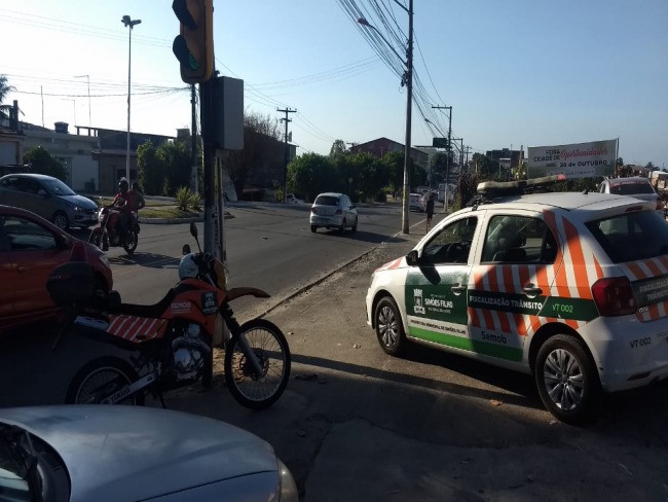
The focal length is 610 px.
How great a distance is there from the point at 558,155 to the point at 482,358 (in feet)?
57.5

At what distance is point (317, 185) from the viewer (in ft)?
220

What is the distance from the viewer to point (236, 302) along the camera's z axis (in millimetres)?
9930

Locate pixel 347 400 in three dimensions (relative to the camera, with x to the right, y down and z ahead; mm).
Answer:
(124, 1332, 5434)

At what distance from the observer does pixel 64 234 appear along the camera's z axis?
7.84 metres

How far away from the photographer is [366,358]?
6.73 metres

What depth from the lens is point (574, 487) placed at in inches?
153

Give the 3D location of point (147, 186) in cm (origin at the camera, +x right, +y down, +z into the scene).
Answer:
(-1754, -604, 5734)

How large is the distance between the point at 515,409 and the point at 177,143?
185 feet

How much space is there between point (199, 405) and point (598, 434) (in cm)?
324

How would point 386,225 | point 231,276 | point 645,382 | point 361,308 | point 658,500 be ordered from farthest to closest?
point 386,225 > point 231,276 > point 361,308 > point 645,382 > point 658,500

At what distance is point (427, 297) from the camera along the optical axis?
624cm

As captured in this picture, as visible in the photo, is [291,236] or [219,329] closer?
[219,329]

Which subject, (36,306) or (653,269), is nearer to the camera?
(653,269)

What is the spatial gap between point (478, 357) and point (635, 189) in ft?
61.6

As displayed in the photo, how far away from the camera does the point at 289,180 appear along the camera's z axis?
68000 millimetres

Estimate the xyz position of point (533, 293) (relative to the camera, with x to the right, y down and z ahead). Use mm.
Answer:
(1654, 353, 5047)

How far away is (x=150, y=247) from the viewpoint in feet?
57.1

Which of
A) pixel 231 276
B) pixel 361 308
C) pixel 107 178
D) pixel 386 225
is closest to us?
pixel 361 308

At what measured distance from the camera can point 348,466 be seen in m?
4.23

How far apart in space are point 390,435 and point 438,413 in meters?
0.62

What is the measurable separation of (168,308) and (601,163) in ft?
59.4
